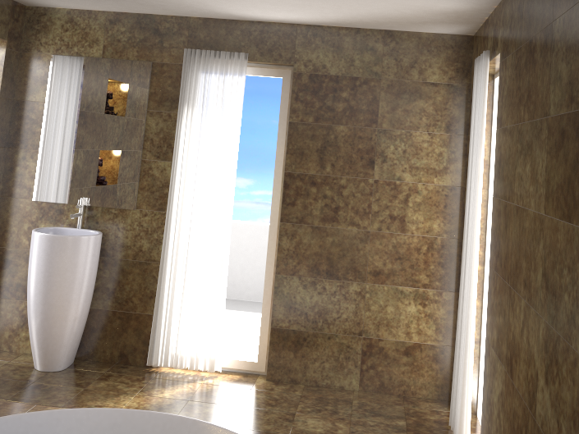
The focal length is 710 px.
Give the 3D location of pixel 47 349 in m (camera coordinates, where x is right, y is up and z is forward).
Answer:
(-1.58, -0.84, 5.02)

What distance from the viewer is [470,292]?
414 cm

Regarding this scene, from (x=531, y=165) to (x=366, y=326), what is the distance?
98.5 inches

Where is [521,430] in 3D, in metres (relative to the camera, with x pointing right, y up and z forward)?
(0.89, -0.80, 2.91)

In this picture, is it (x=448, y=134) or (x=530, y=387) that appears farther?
(x=448, y=134)

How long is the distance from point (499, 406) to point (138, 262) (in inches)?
111

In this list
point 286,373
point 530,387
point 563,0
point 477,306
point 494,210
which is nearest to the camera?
point 563,0

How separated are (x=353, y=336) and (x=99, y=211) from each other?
2.00 meters

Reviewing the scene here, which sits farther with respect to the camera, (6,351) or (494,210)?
(6,351)

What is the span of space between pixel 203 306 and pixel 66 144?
1537 mm

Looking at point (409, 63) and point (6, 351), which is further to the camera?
point (6, 351)

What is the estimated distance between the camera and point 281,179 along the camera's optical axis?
521 centimetres

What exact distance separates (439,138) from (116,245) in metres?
2.43

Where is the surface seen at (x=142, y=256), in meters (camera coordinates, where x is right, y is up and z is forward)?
(-1.04, -0.26, 5.27)

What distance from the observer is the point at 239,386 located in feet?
16.7

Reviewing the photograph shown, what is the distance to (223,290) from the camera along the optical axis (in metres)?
5.22

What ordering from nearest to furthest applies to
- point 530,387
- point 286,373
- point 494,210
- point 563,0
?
point 563,0, point 530,387, point 494,210, point 286,373

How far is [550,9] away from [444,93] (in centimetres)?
235

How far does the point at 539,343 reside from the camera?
264cm

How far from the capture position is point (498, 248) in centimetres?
353

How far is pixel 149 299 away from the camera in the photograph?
17.4ft

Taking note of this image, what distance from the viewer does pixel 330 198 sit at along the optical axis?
5.08 metres

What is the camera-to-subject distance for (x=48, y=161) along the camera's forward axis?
17.4 feet
